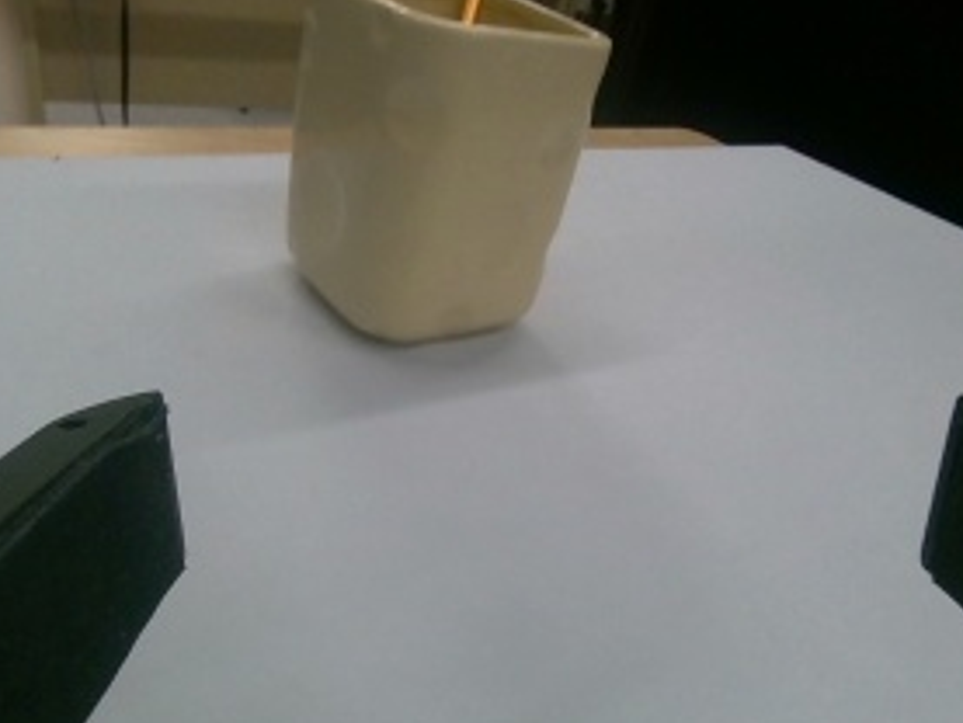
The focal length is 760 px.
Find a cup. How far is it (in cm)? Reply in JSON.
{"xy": [443, 106], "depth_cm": 22.1}
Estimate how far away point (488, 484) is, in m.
0.23
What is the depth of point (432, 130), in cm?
22.5
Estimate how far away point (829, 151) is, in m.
1.15
